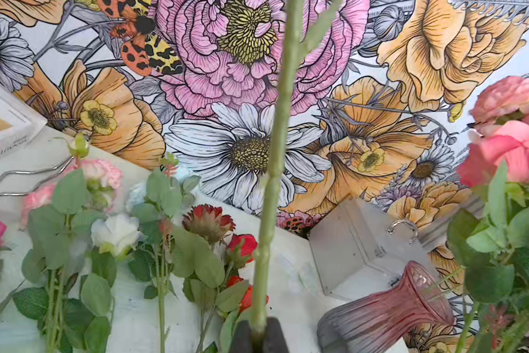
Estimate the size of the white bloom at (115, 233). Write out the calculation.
Real span ~ 5.0 cm
Edge pixels: (112, 215), (120, 255)
Span in pixels = sqrt((120 - 112)**2 + (255 - 215)**2) = 41 px
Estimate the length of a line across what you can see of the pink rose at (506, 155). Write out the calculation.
Real span ~ 5.2 cm
Edge pixels: (504, 124), (509, 181)
Span in pixels = sqrt((509 - 504)**2 + (181 - 124)**2) = 57 px
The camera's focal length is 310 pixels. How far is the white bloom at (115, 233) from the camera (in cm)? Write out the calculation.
Depth = focal length * real span / span in pixels = 310 * 5.0 / 41 = 37.8 cm
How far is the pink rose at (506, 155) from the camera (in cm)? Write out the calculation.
Depth = focal length * real span / span in pixels = 310 * 5.2 / 57 = 28.3 cm
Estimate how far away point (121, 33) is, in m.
0.440
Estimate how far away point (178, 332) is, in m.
0.415
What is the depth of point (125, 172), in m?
0.539
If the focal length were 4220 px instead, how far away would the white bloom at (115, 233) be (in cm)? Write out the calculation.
Depth = focal length * real span / span in pixels = 4220 * 5.0 / 41 = 514.6 cm
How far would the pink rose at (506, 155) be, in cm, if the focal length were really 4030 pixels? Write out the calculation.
Depth = focal length * real span / span in pixels = 4030 * 5.2 / 57 = 367.6 cm
